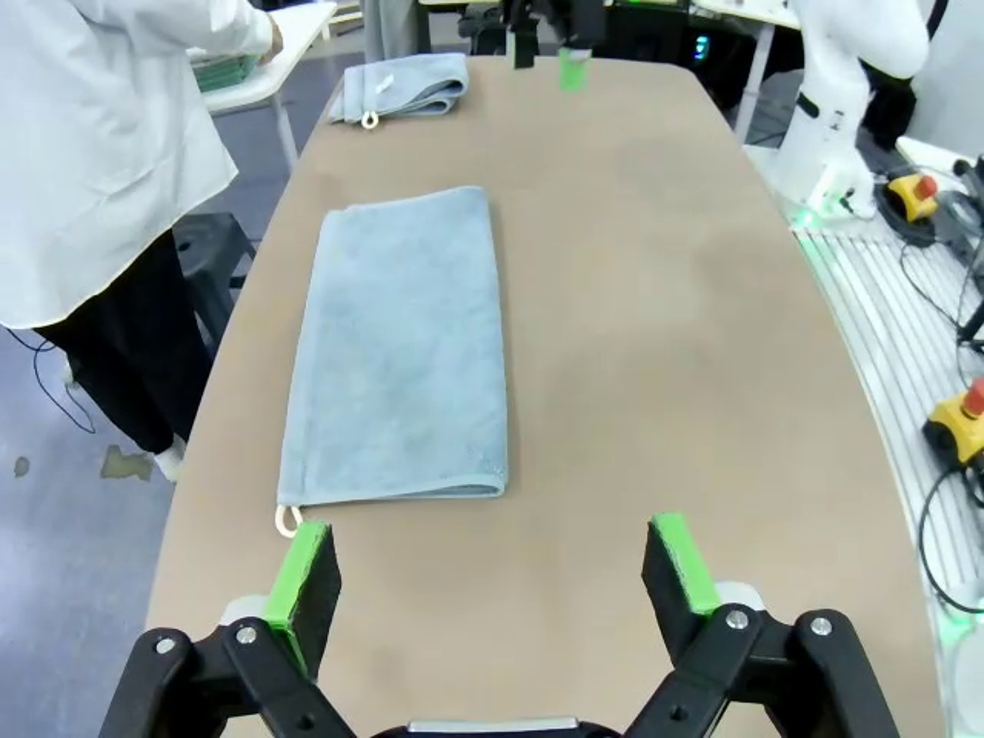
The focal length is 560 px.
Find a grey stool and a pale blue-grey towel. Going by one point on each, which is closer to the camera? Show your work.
Grey stool: pixel (212, 242), depth ~ 127.9 cm
Pale blue-grey towel: pixel (397, 385), depth ~ 44.8 cm
Compare the depths: 44.8 < 127.9
Closer: pale blue-grey towel
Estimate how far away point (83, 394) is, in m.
1.53
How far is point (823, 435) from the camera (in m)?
0.41
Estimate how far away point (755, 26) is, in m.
1.37
